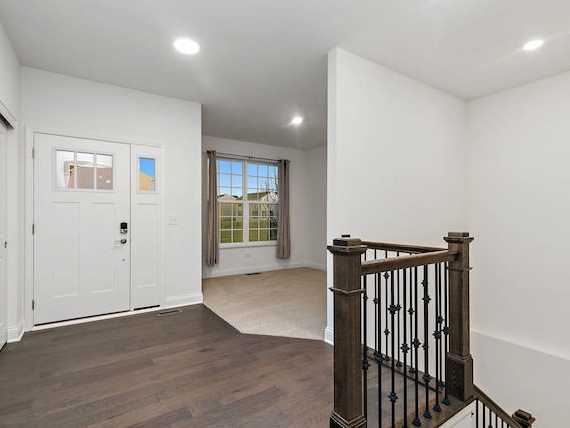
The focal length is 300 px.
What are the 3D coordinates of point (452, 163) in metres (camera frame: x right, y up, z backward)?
(2.16, 0.65, -3.92)

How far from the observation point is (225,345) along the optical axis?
2.62 meters

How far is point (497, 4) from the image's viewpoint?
2191 mm

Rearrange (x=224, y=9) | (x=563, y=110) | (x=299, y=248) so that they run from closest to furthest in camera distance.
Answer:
(x=224, y=9) < (x=563, y=110) < (x=299, y=248)

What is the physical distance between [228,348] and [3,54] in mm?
3033

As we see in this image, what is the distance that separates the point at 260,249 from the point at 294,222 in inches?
39.6

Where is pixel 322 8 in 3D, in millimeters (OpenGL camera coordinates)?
(269, 1510, -2187)

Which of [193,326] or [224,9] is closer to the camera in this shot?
[224,9]

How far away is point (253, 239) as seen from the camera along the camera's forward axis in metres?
6.27

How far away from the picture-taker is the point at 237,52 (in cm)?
275

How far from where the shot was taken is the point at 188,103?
3.82m

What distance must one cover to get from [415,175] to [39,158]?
13.2 feet

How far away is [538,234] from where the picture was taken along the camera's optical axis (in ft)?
11.6

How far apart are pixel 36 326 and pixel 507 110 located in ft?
19.4

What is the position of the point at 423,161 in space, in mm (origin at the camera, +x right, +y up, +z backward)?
(1601, 605, -3505)

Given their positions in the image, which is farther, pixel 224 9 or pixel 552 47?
pixel 552 47

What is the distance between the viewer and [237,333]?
2.90 m

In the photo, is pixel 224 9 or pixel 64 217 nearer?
pixel 224 9

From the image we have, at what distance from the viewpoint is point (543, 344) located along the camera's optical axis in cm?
343

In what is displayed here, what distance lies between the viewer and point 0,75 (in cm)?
221

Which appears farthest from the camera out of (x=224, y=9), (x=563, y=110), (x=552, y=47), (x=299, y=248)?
(x=299, y=248)

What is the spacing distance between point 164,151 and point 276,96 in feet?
5.20

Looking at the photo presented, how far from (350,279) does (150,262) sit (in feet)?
9.59
